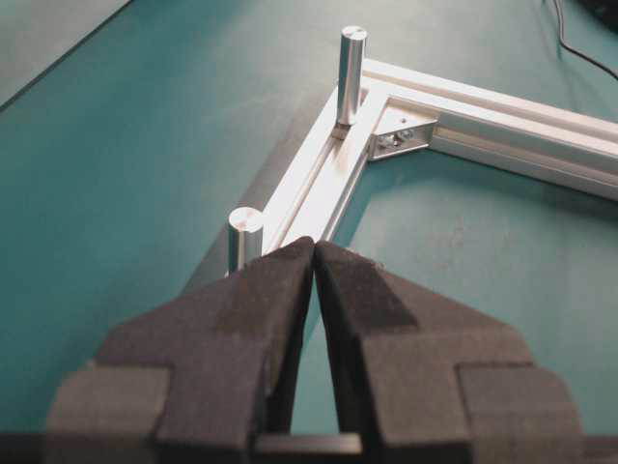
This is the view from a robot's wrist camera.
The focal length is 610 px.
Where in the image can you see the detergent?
no detergent in view

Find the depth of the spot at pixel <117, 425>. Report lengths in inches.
2.6 in

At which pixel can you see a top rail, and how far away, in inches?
<320, 183>, 12.0 in

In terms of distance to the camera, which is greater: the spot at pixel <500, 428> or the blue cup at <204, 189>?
blue cup not found

